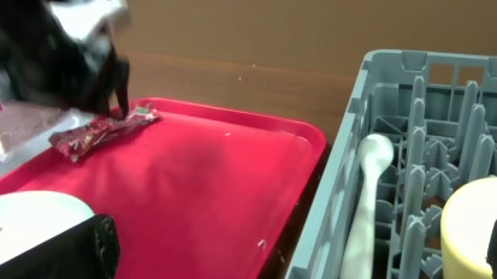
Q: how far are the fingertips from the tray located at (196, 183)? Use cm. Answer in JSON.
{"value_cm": 33}
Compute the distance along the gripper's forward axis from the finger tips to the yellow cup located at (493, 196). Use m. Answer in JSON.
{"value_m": 0.09}
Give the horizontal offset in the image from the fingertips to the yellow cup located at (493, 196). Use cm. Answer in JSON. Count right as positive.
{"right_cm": 10}
